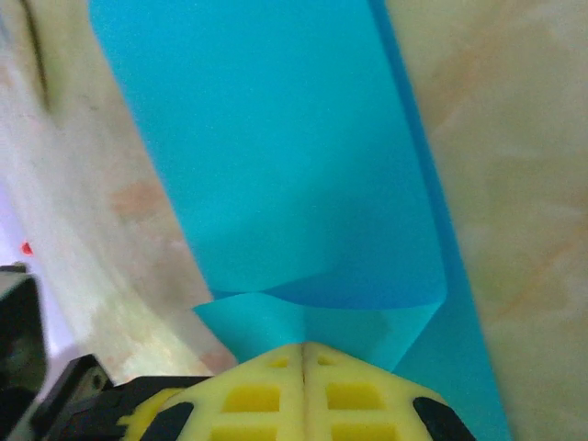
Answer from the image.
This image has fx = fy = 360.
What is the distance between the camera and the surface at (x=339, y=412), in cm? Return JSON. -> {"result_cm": 6.0}
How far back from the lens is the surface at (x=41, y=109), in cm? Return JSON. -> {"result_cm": 21.5}
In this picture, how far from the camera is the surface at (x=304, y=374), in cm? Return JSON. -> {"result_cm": 7.4}
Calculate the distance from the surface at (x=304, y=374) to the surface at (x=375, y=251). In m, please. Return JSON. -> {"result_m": 0.030}
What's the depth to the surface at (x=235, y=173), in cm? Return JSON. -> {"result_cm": 10.6}
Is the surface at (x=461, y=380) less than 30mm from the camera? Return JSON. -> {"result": false}
